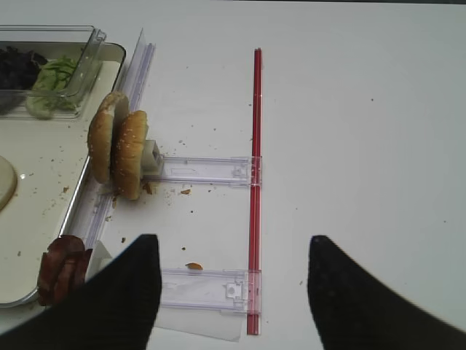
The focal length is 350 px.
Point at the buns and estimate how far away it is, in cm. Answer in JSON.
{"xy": [117, 154], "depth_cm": 33.5}
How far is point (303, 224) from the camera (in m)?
0.37
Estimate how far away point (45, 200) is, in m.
0.39
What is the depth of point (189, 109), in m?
0.47
